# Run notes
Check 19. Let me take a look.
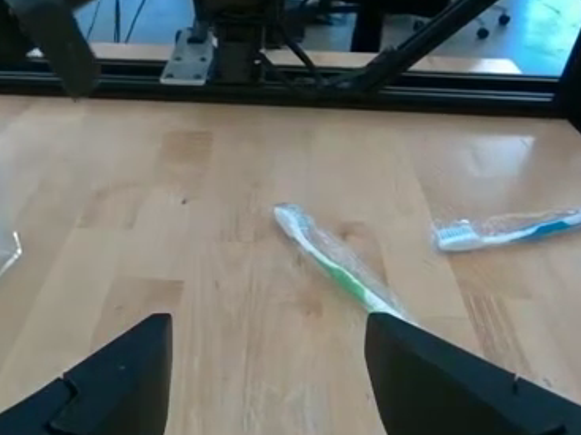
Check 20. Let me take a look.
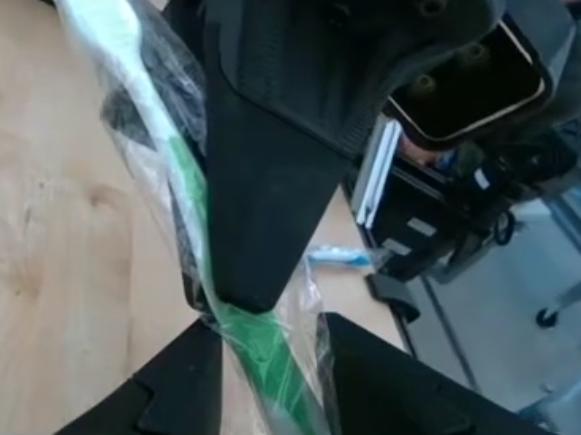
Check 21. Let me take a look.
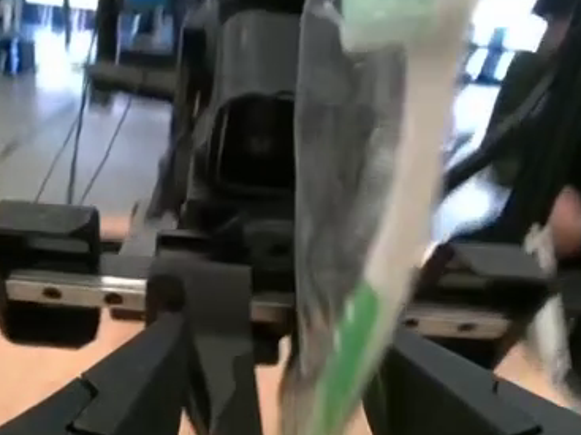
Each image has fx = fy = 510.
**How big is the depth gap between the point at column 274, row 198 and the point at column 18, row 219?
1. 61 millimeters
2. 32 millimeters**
2.

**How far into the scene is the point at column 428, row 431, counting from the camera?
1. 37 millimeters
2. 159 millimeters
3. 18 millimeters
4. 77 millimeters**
4.

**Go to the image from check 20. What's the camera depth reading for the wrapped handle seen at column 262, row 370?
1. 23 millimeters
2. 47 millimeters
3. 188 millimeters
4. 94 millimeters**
4.

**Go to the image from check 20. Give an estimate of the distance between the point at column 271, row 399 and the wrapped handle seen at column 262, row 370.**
6 millimeters.

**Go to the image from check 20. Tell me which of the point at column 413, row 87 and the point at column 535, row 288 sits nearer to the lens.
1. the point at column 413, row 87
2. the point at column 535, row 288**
1.

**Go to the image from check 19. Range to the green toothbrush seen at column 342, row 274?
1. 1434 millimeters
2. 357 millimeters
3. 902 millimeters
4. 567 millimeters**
2.

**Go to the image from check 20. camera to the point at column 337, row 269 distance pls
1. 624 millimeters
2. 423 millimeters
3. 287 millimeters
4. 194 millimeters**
2.

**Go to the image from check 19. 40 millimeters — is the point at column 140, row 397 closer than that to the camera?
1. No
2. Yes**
1.

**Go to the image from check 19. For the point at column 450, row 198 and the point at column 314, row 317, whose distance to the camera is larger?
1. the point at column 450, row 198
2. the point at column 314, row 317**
1.

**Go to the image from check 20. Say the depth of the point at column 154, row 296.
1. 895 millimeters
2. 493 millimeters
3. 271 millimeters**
3.

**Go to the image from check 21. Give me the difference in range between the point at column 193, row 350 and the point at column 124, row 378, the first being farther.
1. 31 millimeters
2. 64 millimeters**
2.

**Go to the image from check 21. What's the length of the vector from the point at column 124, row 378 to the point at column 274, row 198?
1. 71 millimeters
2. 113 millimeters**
2.

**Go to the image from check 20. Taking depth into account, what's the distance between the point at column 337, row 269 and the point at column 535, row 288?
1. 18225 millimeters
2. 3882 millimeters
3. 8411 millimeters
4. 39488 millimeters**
2.

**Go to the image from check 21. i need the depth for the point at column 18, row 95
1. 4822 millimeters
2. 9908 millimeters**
1.

